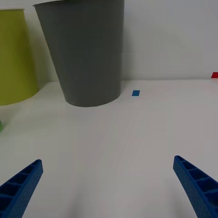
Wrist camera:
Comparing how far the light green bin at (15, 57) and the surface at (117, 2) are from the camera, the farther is the light green bin at (15, 57).
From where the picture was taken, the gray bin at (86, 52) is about 14.5 in away.
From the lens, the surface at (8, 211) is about 3.9 in away.
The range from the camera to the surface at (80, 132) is 13.7 in.
